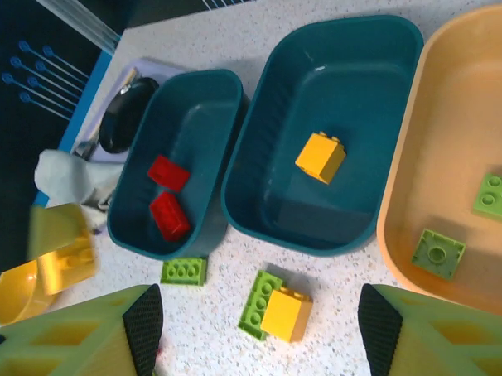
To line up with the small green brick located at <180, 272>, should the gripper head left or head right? left
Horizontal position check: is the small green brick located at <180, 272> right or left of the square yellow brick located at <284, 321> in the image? left
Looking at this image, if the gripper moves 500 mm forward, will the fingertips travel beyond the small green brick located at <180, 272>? Yes
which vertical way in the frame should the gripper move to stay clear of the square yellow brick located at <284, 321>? up
